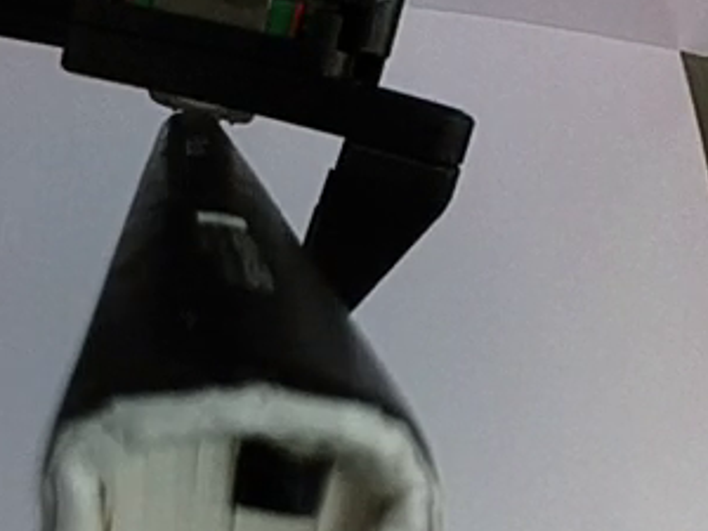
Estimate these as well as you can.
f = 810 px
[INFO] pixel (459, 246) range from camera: 0.719 metres
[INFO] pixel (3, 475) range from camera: 0.560 metres
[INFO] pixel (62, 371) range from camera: 0.596 metres
